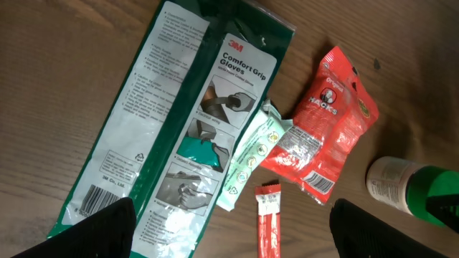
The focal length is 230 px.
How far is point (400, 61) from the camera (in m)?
0.34
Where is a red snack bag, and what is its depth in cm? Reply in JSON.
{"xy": [337, 113], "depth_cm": 26.2}
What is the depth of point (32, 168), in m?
0.22
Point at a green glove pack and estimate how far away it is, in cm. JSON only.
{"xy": [216, 41], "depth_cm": 23.3}
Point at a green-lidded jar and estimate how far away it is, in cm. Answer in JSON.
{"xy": [412, 185], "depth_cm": 27.1}
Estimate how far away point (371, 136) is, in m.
0.33
